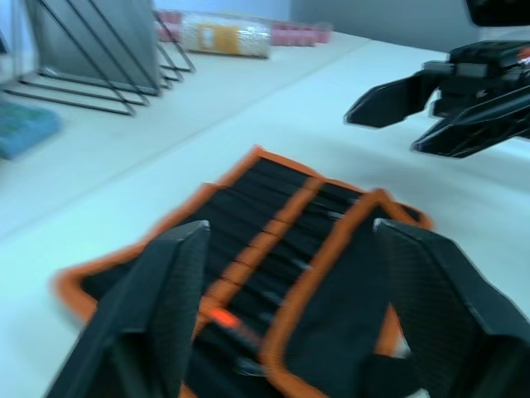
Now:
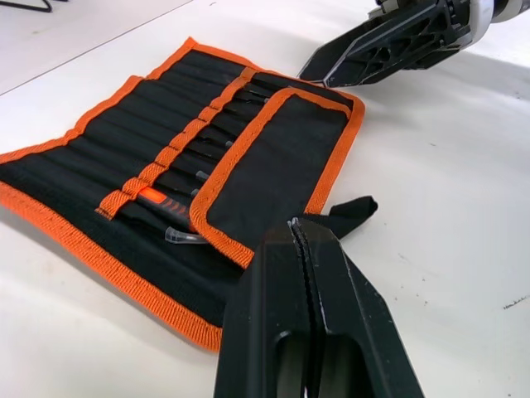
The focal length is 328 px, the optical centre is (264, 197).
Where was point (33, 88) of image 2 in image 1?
[114, 189]
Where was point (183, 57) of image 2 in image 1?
[250, 164]
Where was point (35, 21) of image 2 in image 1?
[117, 124]
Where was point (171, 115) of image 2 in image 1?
[241, 227]
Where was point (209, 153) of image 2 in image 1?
[278, 272]
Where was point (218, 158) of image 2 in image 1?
[289, 279]
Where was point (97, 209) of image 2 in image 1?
hidden
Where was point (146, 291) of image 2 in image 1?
out of view
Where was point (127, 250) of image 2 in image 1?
[202, 384]
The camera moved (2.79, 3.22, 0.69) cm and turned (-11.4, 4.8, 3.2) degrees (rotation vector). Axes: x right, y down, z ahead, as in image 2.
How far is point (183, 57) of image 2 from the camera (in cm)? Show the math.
Same point in image 1: (250, 164)
Lens distortion: small
With the camera's turn undone = (250, 164) rotated by (11.4, -4.8, -3.2) degrees = (217, 97)
Parallax in y = 97 - 57 = 40 px
Pixels from centre = 97 - 197 = -100 px
Depth = (focal length * move down - pixels from centre * move ahead) / parallax = (328 * 3.22 - (-100) * 0.69) / 40 = (1056.16 - (-69)) / 40 = 1125.16 / 40 = 28.1 cm
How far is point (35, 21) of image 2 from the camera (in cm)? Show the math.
Same point in image 1: (117, 124)
Lens distortion: small
With the camera's turn undone = (117, 124) rotated by (11.4, -4.8, -3.2) degrees = (65, 57)
Parallax in y = 57 - 21 = 36 px
Pixels from centre = 57 - 197 = -140 px
Depth = (focal length * move down - pixels from centre * move ahead) / parallax = (328 * 3.22 - (-140) * 0.69) / 36 = (1056.16 - (-96.6)) / 36 = 1152.76 / 36 = 32.0 cm
